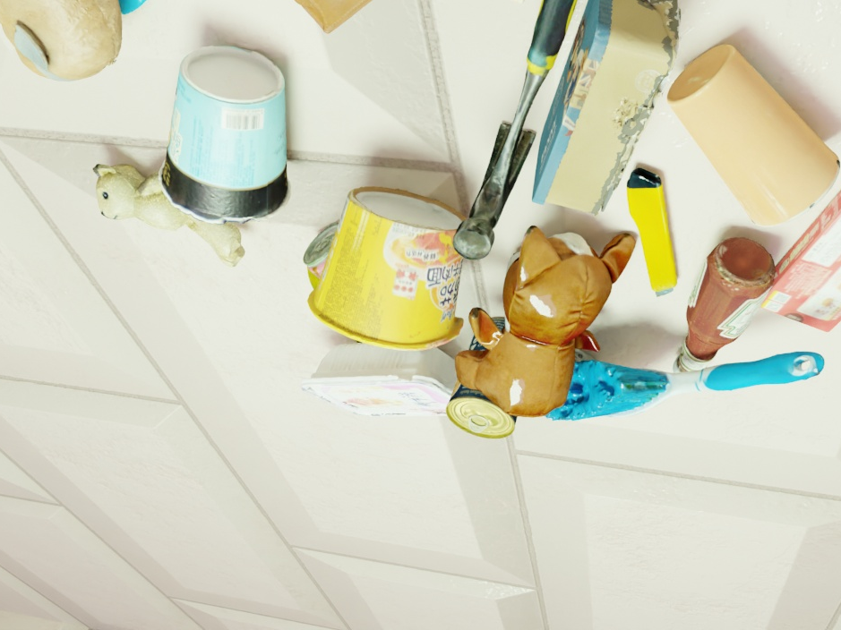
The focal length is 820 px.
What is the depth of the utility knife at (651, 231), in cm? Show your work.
Opposite edges: (640, 167), (662, 295)
True span across the line of sight ~ 11.8 cm
Apparent span = sqrt((662 - 640)**2 + (295 - 167)**2) = 130 px
Depth = focal length * true span / apparent span = 820 * 11.8 / 130 = 74.4 cm
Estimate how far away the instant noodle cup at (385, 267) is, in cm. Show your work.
Opposite edges: (384, 188), (384, 347)
True span across the line of sight ~ 14.4 cm
Apparent span = 347 - 188 = 159 px
Depth = focal length * true span / apparent span = 820 * 14.4 / 159 = 74.3 cm
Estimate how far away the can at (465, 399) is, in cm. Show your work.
Opposite edges: (493, 317), (506, 436)
True span across the line of sight ~ 13.0 cm
Apparent span = sqrt((506 - 493)**2 + (436 - 317)**2) = 120 px
Depth = focal length * true span / apparent span = 820 * 13.0 / 120 = 88.8 cm
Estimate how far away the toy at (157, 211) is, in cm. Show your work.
Opposite edges: (95, 182), (241, 239)
True span across the line of sight ~ 15.6 cm
Apparent span = sqrt((241 - 95)**2 + (239 - 182)**2) = 157 px
Depth = focal length * true span / apparent span = 820 * 15.6 / 157 = 81.5 cm
